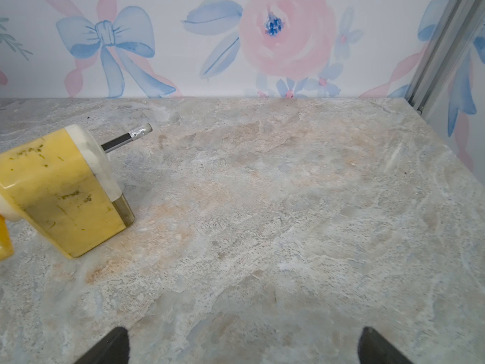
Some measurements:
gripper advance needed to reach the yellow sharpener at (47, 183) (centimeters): 8.1
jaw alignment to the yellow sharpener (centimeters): 13.2 to the left / 3.0 up
